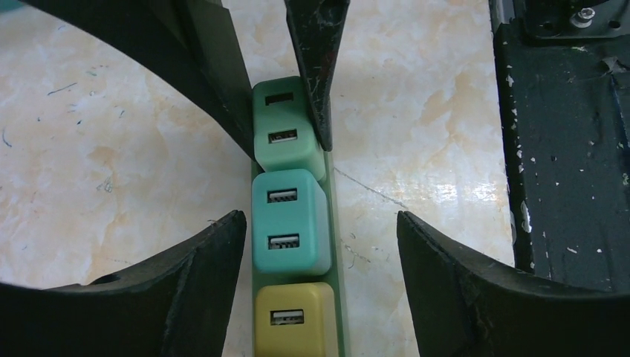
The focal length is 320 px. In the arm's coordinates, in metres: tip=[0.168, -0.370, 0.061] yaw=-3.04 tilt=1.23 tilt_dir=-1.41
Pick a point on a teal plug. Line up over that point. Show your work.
Teal plug: at (290, 204)
Going straight down, the gripper lands at: (320, 220)
Gap right in the picture ≈ -0.007 m
Gap up in the picture ≈ 0.001 m
Picture right, in the arm's axes = (cos(yaw), sin(yaw)) = (cos(-3.04), sin(-3.04)) = (-0.995, -0.101)
Picture up, in the arm's axes = (-sin(yaw), cos(yaw)) = (0.101, -0.995)
Move = gap right · picture right + gap up · picture up = -0.007 · (-0.995, -0.101) + 0.001 · (0.101, -0.995) = (0.007, 0.000) m
New position = tip + move = (0.168, -0.370) + (0.007, 0.000) = (0.175, -0.370) m
Length of the move = √(0.007² + 0.000²) = 0.007 m
Lined up before the move (within 0.02 m)? 0.007 < 0.02, so yes
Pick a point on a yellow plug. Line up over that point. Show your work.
Yellow plug: at (294, 308)
Going straight down, the gripper lands at: (320, 220)
Gap right in the picture ≈ -0.005 m
Gap up in the picture ≈ -0.037 m
Picture right, in the arm's axes = (cos(yaw), sin(yaw)) = (cos(-3.04), sin(-3.04)) = (-0.995, -0.101)
Picture up, in the arm's axes = (-sin(yaw), cos(yaw)) = (0.101, -0.995)
Move = gap right · picture right + gap up · picture up = -0.005 · (-0.995, -0.101) + (-0.037) · (0.101, -0.995) = (0.001, 0.037) m
New position = tip + move = (0.168, -0.370) + (0.001, 0.037) = (0.169, -0.333) m
Length of the move = √(0.001² + 0.037²) = 0.037 m
Lined up before the move (within 0.02 m)? 0.037 ≥ 0.02, so no
